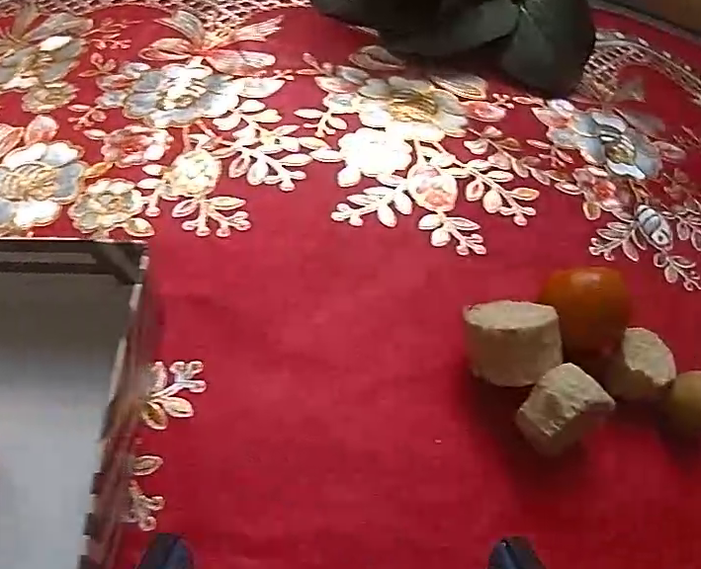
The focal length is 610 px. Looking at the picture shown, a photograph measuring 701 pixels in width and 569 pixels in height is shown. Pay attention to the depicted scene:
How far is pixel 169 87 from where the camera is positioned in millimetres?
274

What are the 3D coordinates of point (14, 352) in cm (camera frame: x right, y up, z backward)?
(-11.3, -1.9, -18.2)

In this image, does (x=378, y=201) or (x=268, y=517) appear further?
(x=378, y=201)

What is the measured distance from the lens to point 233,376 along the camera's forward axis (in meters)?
0.191

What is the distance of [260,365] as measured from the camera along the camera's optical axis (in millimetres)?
194

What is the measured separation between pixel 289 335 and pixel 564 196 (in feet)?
0.466

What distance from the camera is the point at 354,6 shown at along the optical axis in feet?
1.064

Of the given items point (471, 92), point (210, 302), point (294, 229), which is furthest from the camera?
point (471, 92)

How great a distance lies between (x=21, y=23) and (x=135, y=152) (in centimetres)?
16.4

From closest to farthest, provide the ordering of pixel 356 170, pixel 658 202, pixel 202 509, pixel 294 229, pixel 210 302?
pixel 202 509 → pixel 210 302 → pixel 294 229 → pixel 356 170 → pixel 658 202

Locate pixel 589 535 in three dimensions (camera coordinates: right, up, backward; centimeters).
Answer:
(7.8, -7.8, -17.2)

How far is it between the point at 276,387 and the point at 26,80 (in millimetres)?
219

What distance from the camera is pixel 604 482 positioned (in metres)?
0.184

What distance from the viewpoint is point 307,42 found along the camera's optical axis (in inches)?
12.06

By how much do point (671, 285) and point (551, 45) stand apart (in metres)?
0.145

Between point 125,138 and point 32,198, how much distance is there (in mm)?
48

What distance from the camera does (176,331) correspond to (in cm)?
19.8

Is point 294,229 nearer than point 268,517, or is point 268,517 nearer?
point 268,517

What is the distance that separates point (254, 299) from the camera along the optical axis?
0.684 ft

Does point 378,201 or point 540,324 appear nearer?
point 540,324

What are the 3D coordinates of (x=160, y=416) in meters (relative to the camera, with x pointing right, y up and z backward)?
(-0.059, -0.040, -0.179)

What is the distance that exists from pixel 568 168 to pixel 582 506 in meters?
0.161

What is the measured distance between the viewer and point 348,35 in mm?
315
